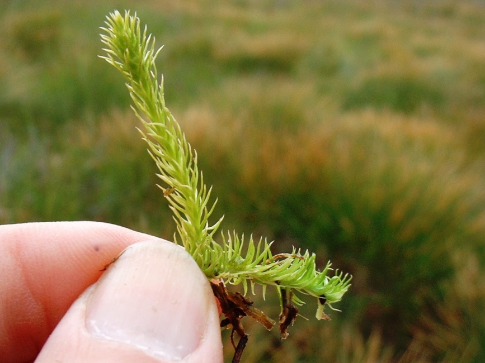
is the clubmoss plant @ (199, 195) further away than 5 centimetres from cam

yes

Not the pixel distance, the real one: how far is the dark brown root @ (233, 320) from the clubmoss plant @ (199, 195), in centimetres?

1.8 centimetres

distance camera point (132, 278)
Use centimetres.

8.0 centimetres

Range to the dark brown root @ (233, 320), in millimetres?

82 millimetres

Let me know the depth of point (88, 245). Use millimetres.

96 millimetres

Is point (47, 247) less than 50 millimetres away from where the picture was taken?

no

